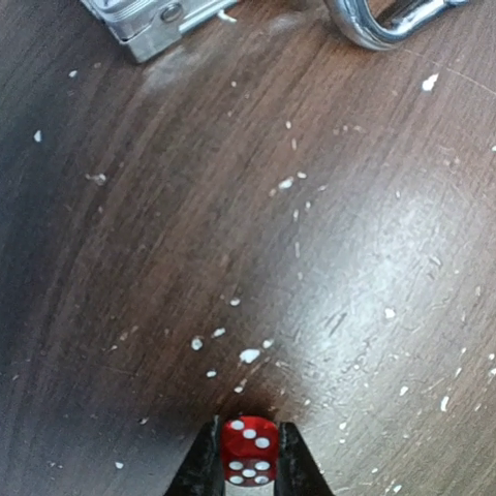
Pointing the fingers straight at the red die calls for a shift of 0.0 inches right and 0.3 inches up.
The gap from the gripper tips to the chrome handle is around 4.9 inches.
